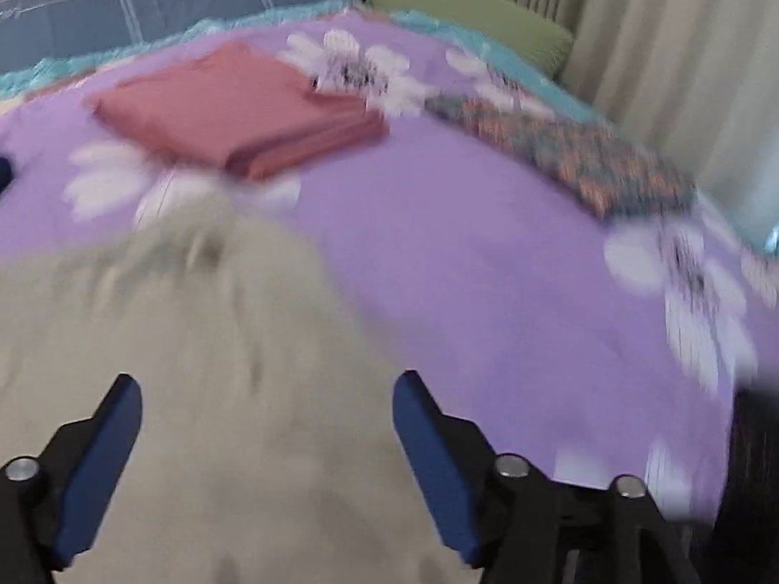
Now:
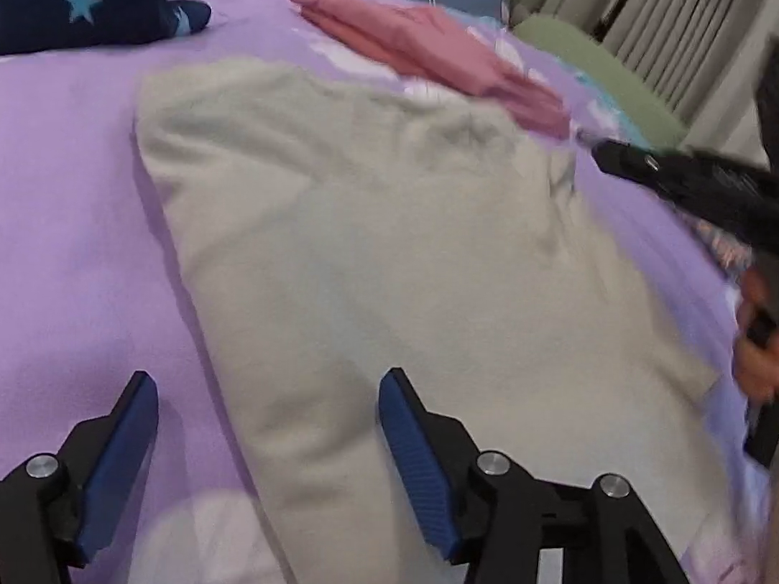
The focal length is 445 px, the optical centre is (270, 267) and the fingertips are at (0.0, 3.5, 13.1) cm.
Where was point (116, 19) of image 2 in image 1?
out of view
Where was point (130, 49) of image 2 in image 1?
out of view
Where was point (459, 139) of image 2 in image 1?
[152, 268]
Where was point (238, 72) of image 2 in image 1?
out of view
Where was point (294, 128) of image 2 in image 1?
[3, 331]
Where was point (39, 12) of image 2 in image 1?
out of view
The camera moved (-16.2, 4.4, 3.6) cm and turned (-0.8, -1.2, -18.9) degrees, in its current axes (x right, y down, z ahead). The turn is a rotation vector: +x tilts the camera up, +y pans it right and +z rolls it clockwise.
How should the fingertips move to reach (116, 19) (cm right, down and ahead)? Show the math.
In image 1: out of view, so can't triangulate
Estimated depth ~ 22.8 cm
Right of the camera ~ -9.3 cm
Down from the camera ~ -15.1 cm
From the fingertips = (right, down, depth) - fingertips = (-9.3, -15.1, 22.8) - (0.0, 3.5, 13.1) = (-9.3, -18.6, 9.7) cm
Is that point where the fingertips would close? no
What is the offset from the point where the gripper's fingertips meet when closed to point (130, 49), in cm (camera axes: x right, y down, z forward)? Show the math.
In image 1: out of view, so can't triangulate
Estimated depth ~ 23.9 cm
Right of the camera ~ -8.6 cm
Down from the camera ~ -13.4 cm
From the fingertips = (right, down, depth) - fingertips = (-8.6, -13.4, 23.9) - (0.0, 3.5, 13.1) = (-8.6, -16.9, 10.8) cm
Is that point where the fingertips would close? no
